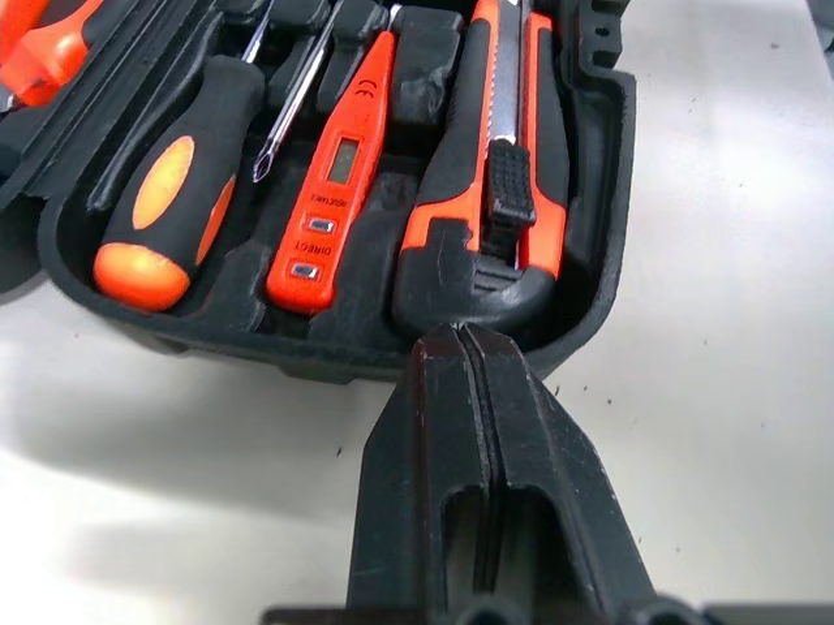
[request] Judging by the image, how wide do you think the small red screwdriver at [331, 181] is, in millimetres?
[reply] 16
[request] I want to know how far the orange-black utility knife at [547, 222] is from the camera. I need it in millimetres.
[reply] 122
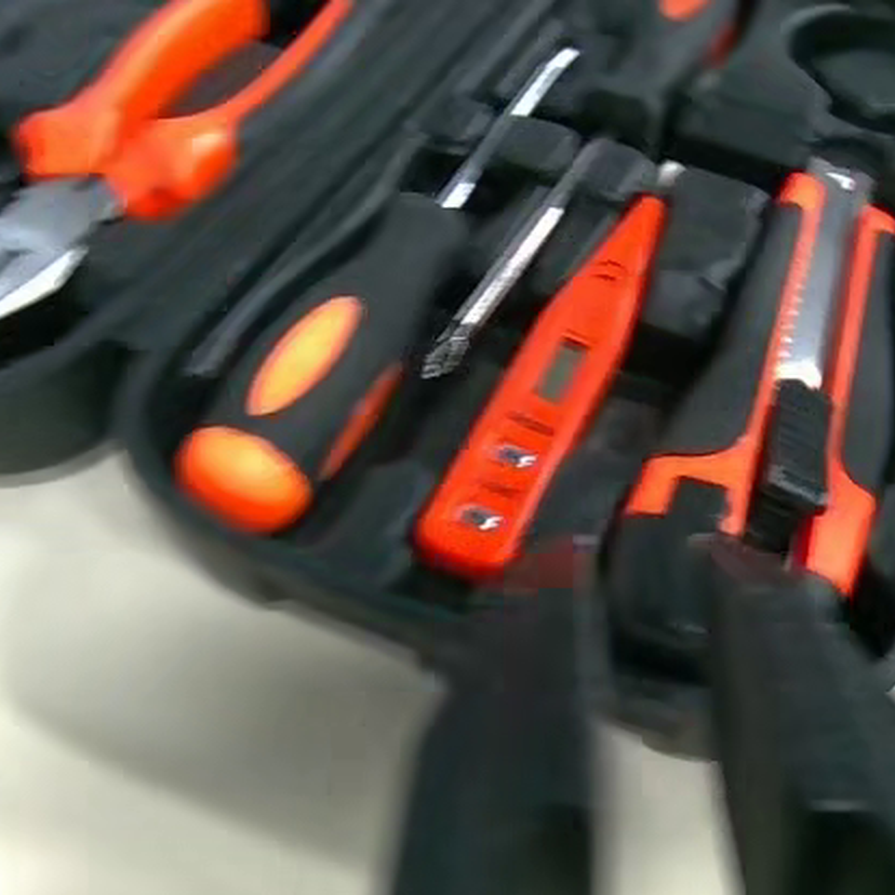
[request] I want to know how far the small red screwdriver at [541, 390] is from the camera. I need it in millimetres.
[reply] 151
